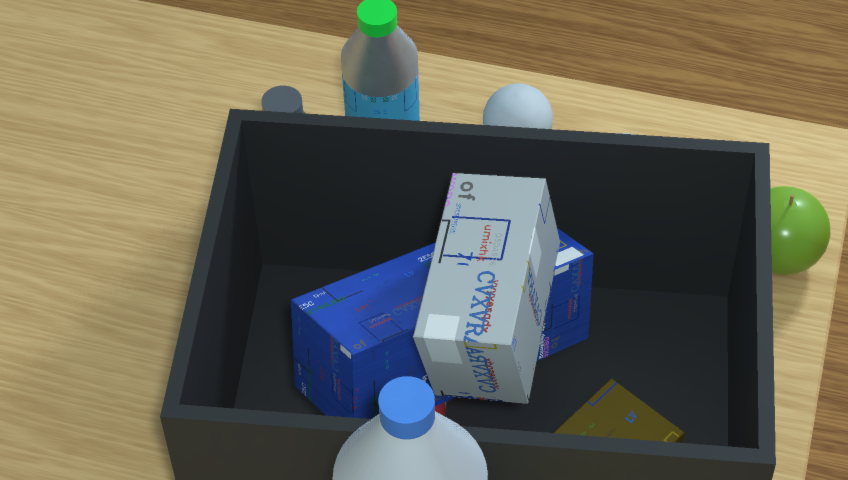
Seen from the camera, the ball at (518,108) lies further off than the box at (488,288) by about 1 foot.
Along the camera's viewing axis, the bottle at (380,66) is 5 feet out.
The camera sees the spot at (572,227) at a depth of 4 feet.
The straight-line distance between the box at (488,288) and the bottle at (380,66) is 1 foot.
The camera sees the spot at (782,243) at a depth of 4 feet.
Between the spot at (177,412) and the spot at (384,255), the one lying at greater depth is the spot at (384,255).
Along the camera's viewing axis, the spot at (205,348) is 4 feet out.
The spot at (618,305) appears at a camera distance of 5 feet.
